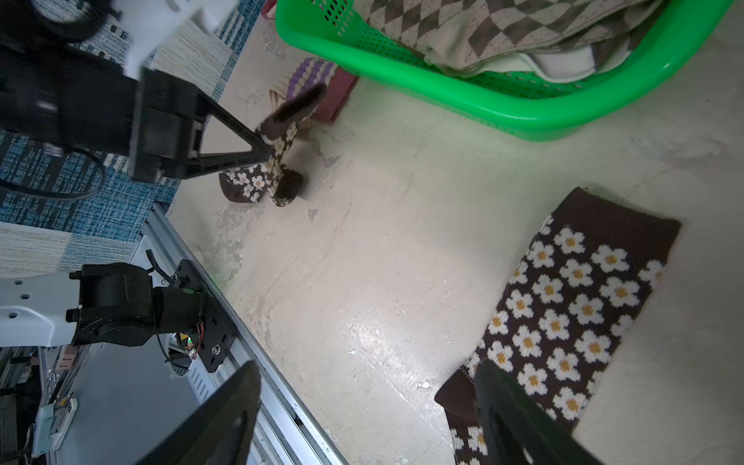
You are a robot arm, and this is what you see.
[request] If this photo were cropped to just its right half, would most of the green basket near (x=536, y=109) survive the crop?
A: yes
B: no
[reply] A
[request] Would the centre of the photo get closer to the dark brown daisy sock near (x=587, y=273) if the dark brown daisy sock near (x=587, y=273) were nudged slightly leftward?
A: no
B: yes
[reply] B
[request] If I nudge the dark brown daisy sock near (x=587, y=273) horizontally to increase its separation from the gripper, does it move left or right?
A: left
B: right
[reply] B
